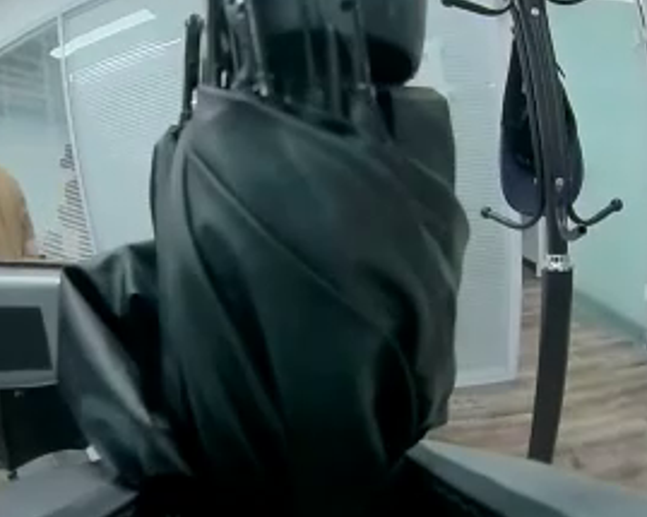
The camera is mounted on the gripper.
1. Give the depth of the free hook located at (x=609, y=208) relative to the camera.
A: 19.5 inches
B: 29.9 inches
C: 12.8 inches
A
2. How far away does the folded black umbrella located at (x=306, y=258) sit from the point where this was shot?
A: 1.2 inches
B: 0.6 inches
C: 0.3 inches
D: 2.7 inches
D
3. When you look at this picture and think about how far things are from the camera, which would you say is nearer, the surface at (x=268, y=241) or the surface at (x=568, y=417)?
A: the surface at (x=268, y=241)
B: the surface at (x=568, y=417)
A
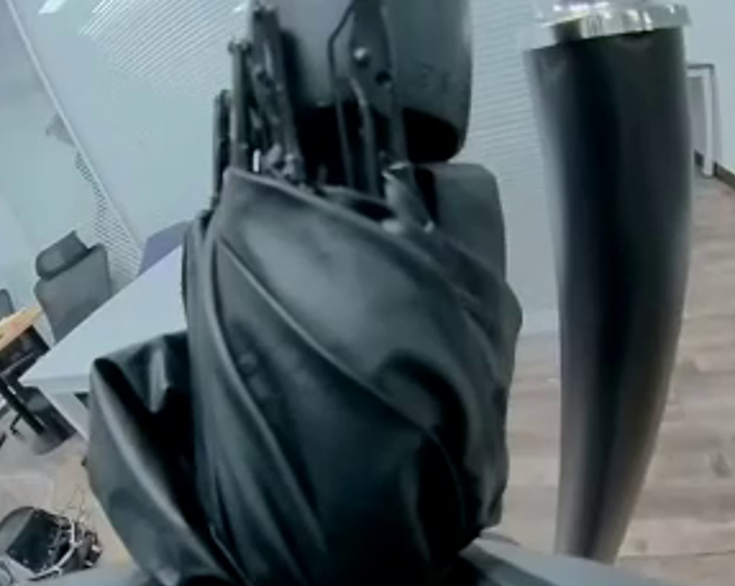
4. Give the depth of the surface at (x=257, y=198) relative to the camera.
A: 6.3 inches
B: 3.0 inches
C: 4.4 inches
B
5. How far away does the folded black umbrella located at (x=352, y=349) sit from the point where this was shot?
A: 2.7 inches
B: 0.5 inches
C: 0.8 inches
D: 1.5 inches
A
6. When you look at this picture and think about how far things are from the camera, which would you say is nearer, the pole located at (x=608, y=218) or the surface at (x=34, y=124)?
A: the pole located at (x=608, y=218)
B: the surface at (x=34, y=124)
A
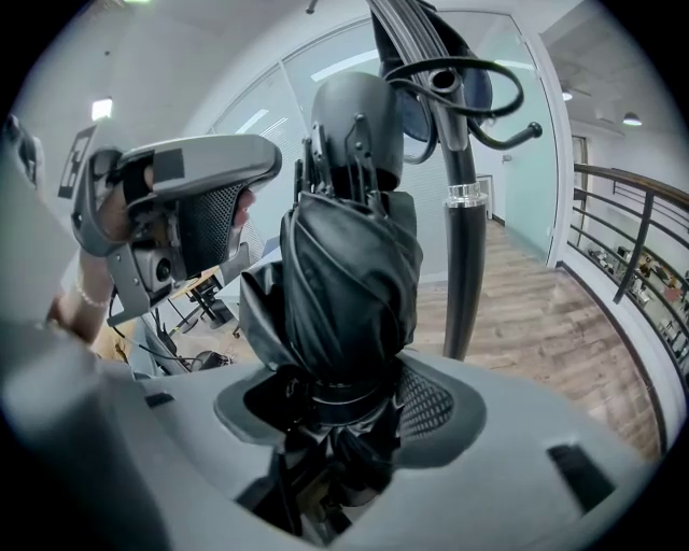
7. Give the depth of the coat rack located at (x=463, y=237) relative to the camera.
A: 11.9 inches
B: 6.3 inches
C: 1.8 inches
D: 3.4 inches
B
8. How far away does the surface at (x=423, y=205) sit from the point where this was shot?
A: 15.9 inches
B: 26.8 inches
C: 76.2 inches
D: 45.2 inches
D
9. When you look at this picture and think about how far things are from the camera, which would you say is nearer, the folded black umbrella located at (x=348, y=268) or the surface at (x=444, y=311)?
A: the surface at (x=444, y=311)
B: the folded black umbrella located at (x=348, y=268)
B
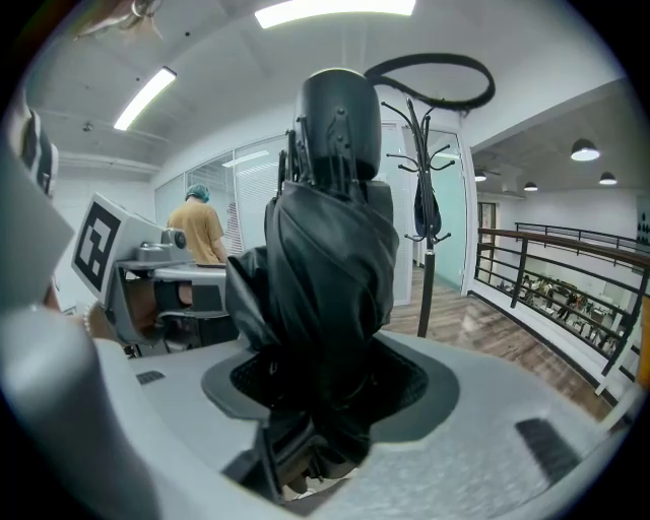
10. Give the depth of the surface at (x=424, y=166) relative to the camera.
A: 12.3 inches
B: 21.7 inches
B
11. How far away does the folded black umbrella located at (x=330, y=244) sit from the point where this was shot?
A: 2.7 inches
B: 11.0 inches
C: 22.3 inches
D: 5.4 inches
A
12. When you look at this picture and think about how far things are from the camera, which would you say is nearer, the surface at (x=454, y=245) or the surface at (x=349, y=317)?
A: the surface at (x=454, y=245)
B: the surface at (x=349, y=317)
B
